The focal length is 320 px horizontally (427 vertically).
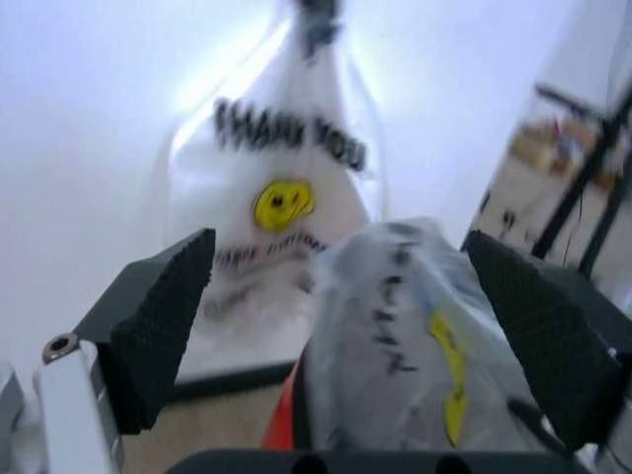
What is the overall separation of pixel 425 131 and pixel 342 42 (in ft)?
0.733

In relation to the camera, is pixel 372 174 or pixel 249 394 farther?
pixel 249 394

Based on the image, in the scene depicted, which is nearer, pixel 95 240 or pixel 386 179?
pixel 95 240

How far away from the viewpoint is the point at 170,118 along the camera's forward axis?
38.9 centimetres

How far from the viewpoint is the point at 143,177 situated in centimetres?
40.4

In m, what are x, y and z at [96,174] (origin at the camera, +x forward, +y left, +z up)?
(0.381, 0.264, 0.059)

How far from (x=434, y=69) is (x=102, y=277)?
1.826 ft

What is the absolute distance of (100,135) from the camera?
36.5 centimetres

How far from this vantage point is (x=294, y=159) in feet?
1.474

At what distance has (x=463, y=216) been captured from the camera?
72.7 cm

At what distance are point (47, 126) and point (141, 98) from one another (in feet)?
0.320

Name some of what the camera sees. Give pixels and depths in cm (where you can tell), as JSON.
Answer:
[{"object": "covered bin", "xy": [395, 337]}, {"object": "hanging bag", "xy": [277, 207], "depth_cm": 46.1}]

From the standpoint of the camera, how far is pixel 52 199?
373mm

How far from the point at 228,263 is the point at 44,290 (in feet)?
0.781

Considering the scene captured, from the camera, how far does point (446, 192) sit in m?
0.666

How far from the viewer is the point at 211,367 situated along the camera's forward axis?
23.87 inches

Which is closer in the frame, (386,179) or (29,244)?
(29,244)

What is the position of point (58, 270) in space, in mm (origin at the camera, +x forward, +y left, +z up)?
(410, 334, -30)
